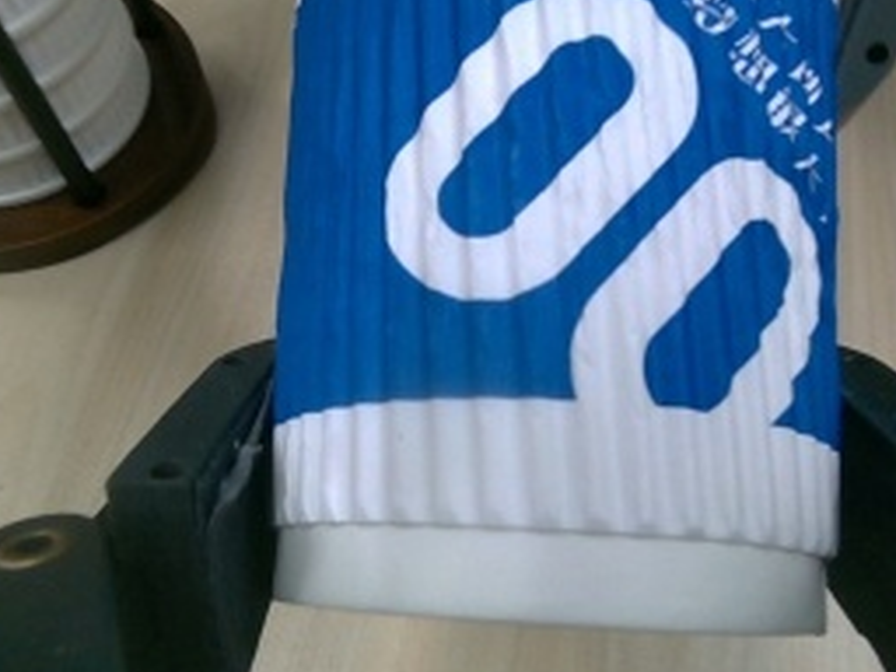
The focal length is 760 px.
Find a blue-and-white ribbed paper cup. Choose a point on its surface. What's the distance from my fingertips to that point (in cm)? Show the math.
Where the fingertips would meet: pixel (531, 390), depth ≈ 11.4 cm
Blue-and-white ribbed paper cup: pixel (561, 404), depth ≈ 6.0 cm
Ahead = object depth - fingertip depth = 6.0 - 11.4 = -5.4 cm
Right of the fingertips ≈ -0.2 cm
Down from the fingertips ≈ -0.2 cm
Total distance = sqrt(ahead^2 + right^2 + down^2) = sqrt((-5.4)^2 + (-0.2)^2 + (-0.2)^2) = 5.4 cm
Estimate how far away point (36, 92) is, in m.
0.168
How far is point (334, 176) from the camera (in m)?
0.065
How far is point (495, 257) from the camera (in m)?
0.061
